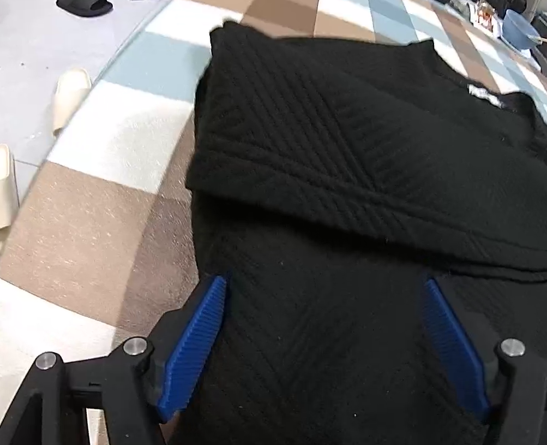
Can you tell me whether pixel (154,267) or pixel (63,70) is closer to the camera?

pixel (154,267)

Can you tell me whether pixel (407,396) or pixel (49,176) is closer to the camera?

pixel (407,396)

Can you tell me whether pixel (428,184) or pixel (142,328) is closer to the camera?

pixel (142,328)

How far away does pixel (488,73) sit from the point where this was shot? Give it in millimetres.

354 mm

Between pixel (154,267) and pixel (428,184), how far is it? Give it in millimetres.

134 mm

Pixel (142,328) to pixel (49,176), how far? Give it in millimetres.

90 mm

